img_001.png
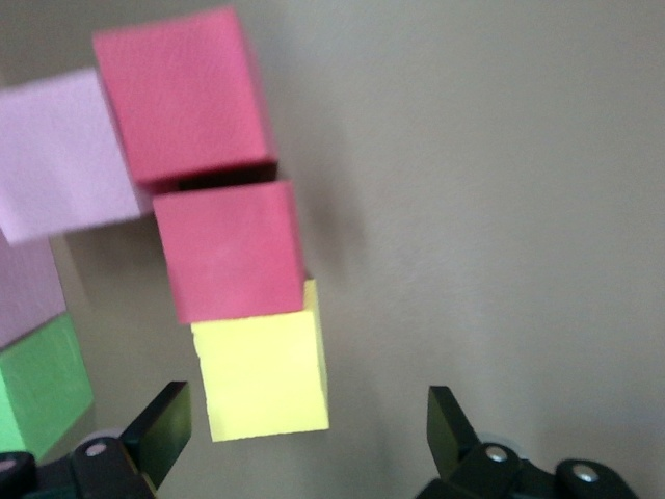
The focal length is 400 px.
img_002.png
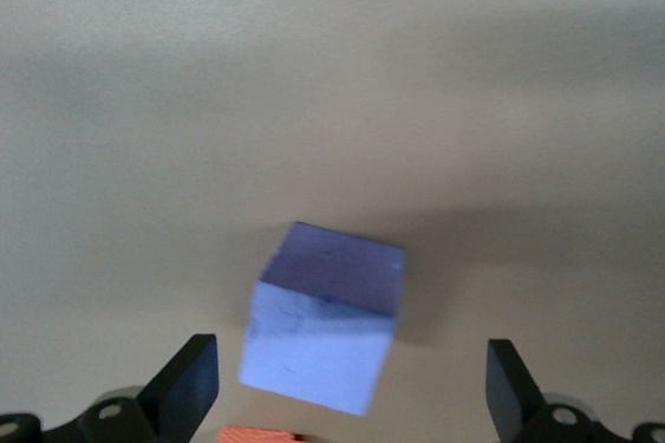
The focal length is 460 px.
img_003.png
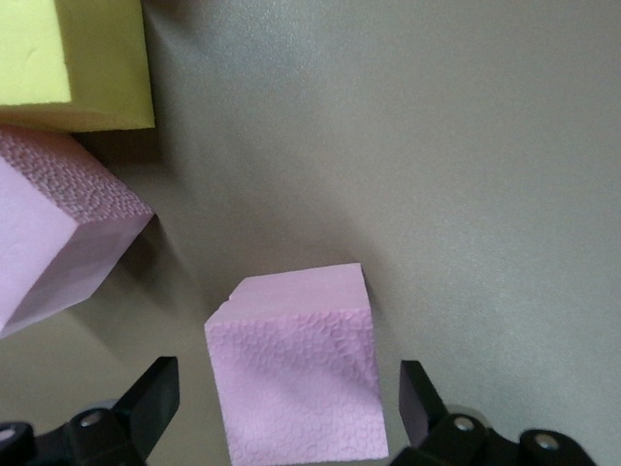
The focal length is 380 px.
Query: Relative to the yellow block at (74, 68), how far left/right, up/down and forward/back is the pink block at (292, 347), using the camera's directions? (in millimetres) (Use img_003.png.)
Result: right: 77 millimeters / down: 97 millimeters / back: 3 millimeters
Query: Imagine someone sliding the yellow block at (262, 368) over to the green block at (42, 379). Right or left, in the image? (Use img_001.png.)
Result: left
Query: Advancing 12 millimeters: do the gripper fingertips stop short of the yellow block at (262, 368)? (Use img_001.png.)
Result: yes
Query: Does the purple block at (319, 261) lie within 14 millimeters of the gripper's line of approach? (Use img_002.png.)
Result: no
